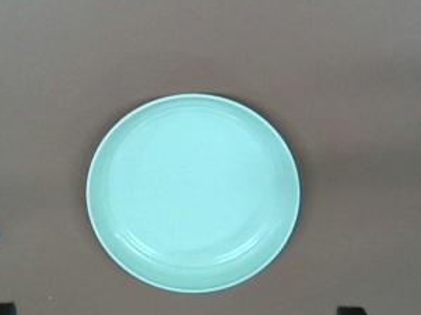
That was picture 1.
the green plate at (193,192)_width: 8 in.
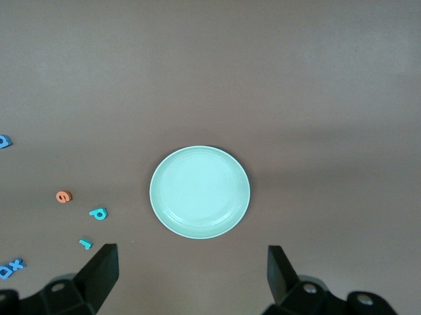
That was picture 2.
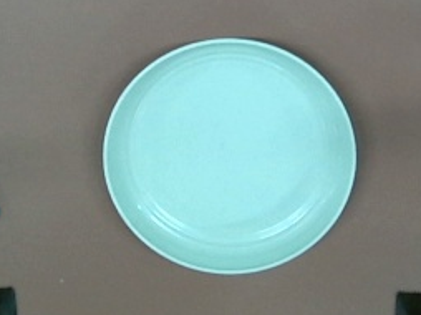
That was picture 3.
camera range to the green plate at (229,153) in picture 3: 21 in.
